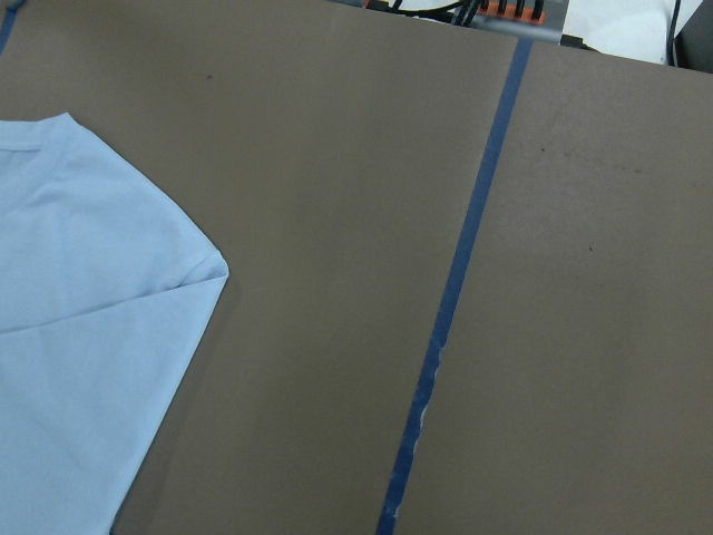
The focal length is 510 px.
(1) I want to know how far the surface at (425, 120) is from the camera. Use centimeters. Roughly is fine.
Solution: 36
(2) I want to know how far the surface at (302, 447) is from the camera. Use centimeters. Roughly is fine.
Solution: 32
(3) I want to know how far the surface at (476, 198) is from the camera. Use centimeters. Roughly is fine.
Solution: 34
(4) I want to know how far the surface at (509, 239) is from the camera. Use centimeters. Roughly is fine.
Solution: 34
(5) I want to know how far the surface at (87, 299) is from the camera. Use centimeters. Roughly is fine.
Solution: 36
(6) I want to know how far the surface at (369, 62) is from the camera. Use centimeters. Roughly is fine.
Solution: 37
